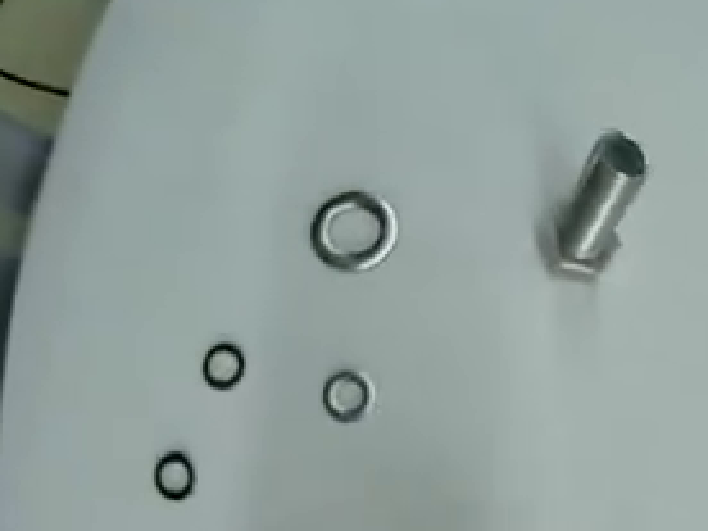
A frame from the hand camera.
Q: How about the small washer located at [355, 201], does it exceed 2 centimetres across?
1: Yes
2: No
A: 1
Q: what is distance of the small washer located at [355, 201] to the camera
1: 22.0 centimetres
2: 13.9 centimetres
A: 1
